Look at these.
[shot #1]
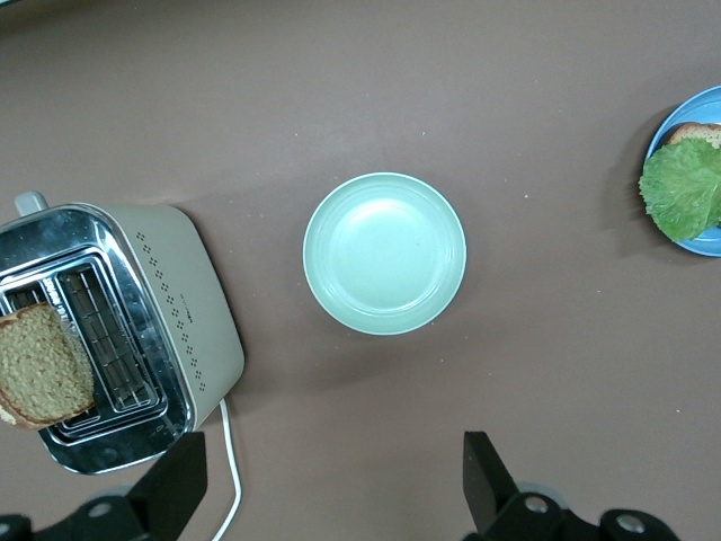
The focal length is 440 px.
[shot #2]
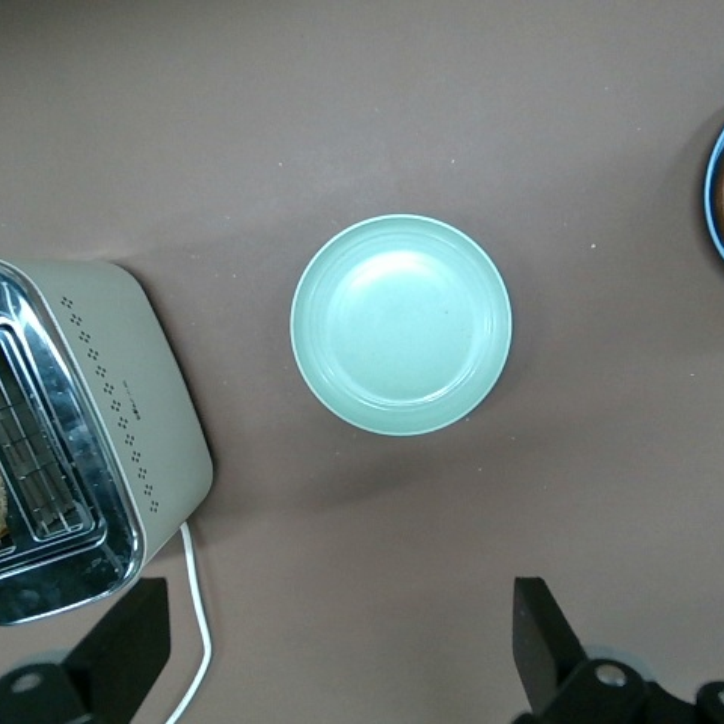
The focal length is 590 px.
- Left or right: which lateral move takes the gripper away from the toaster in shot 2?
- right
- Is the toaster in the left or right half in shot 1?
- left
